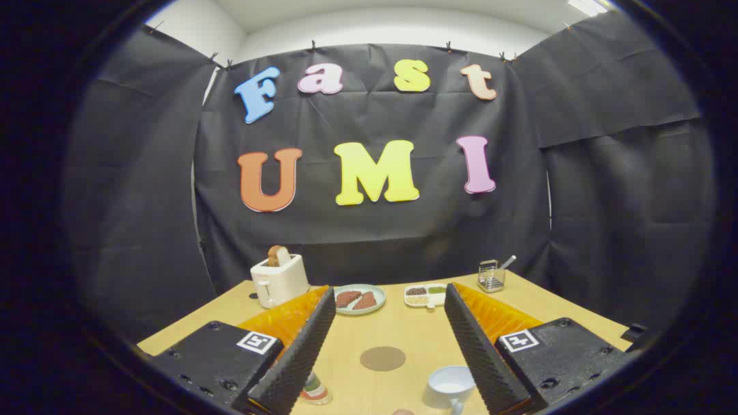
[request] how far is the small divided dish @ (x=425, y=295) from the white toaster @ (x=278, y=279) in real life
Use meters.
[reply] ~0.459 metres
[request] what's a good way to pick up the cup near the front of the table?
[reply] grip it gently by the handle or across the sides and keep it upright so it doesn't tip.
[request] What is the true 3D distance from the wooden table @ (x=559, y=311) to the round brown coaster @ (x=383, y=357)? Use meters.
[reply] ~0.486 metres
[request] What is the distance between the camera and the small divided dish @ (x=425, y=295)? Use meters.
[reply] ~0.660 metres
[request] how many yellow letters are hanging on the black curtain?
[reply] two yellow letters
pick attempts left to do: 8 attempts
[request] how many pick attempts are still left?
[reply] 8 attempts
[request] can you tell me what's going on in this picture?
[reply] a gripper reaches over a wooden table with a toaster, a plate of food, a divided dish and a cup, in front of a black curtain with colorful letters on it.
